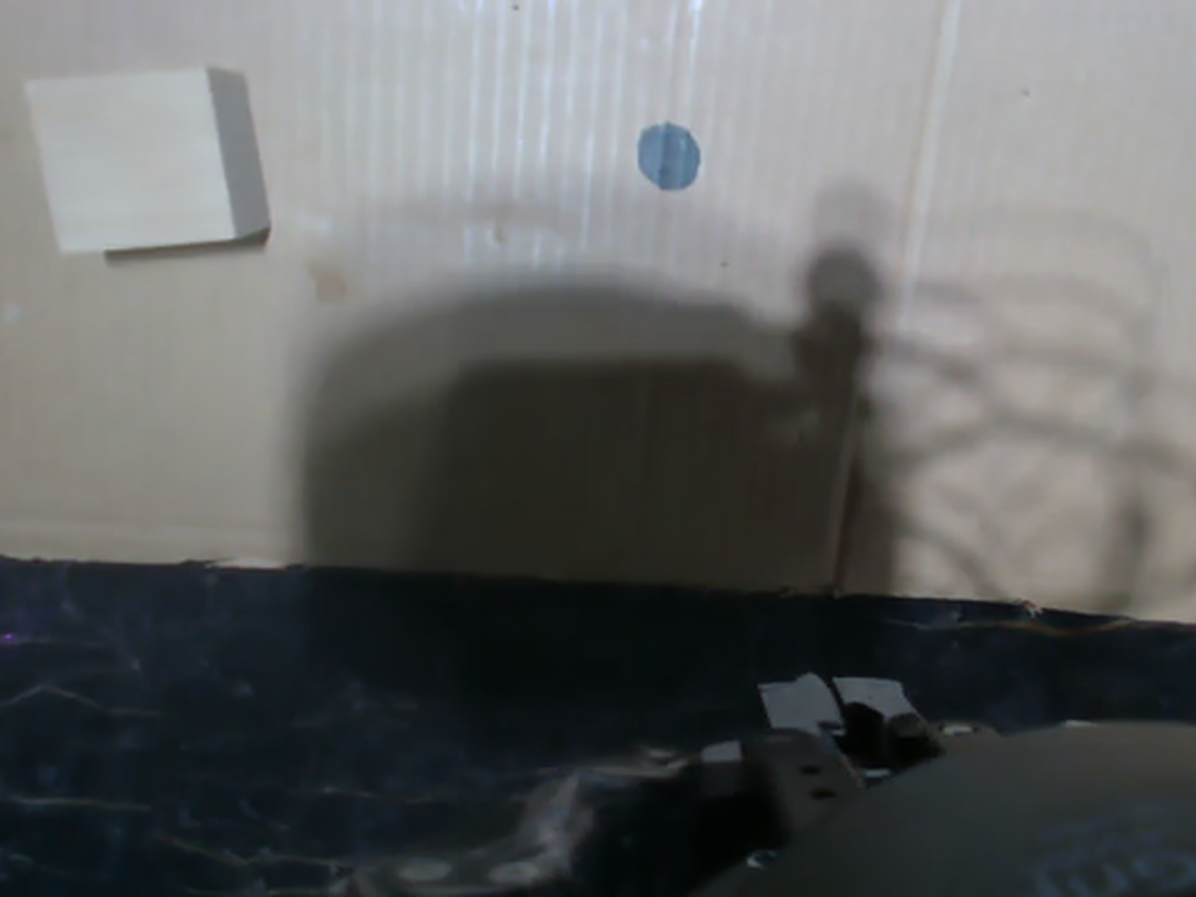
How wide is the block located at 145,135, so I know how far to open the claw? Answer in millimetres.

Approximately 61 mm

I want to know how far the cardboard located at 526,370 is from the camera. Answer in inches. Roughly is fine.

Approximately 16 in

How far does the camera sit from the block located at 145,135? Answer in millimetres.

Approximately 319 mm

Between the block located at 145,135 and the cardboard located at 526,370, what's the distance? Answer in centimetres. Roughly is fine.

Approximately 14 cm

